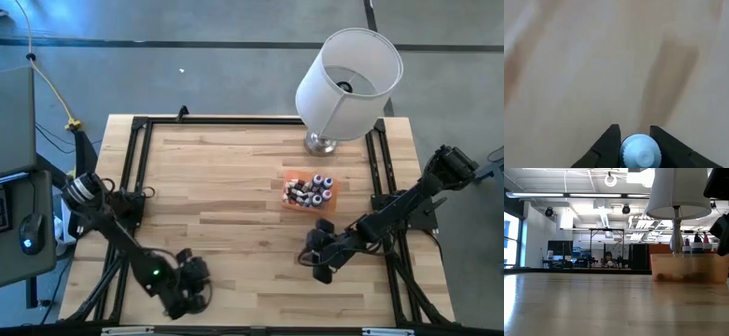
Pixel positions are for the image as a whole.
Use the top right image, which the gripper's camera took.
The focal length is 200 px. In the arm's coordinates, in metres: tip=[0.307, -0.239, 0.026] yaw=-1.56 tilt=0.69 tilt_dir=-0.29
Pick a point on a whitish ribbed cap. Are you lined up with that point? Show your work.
Whitish ribbed cap: pixel (640, 155)
Spot straight below the gripper: (629, 140)
Error right in the picture ≈ -0.011 m (as if seen from straight overhead; perspective puts the point's pixel right of the landing spot)
Error up in the picture ≈ -0.011 m
Picture right, in the arm's axes = (cos(yaw), sin(yaw)) = (cos(-1.56), sin(-1.56)) = (0.011, -1.000)
Picture up, in the arm's axes = (-sin(yaw), cos(yaw)) = (1.000, 0.011)
Move = error right × picture right + error up × picture up = -0.011 × (0.011, -1.000) + (-0.011) × (1.000, 0.011) = (-0.011, 0.011) m
Goal = tip + move = (0.307, -0.239) + (-0.011, 0.011) = (0.296, -0.228) m
Length of the move = √((-0.011)² + 0.011²) = 0.016 m
Lined up (within 0.02 m)? 0.016 < 0.02, so yes
